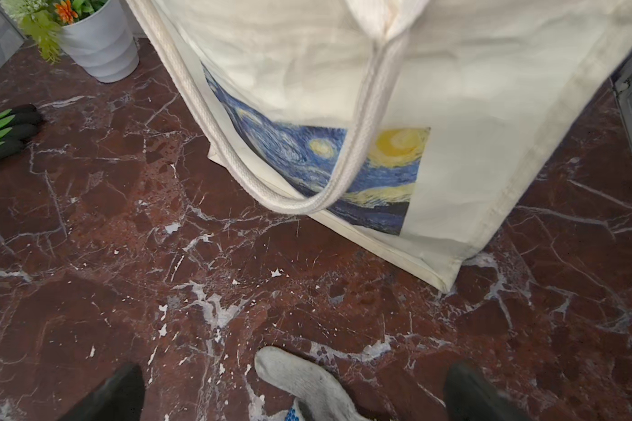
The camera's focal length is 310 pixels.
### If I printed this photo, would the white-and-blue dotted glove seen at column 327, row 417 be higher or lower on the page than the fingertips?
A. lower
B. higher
A

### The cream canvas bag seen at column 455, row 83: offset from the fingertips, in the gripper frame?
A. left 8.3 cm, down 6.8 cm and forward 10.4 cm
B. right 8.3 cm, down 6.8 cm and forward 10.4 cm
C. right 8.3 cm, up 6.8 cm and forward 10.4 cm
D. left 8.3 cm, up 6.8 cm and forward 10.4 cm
C

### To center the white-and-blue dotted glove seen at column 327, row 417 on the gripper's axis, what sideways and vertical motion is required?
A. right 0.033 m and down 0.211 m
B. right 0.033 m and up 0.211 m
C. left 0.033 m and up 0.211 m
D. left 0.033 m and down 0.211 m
A

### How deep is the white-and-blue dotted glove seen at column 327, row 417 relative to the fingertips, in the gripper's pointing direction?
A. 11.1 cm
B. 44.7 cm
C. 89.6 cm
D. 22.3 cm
A

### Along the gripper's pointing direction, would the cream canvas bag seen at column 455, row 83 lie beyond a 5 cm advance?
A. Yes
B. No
A

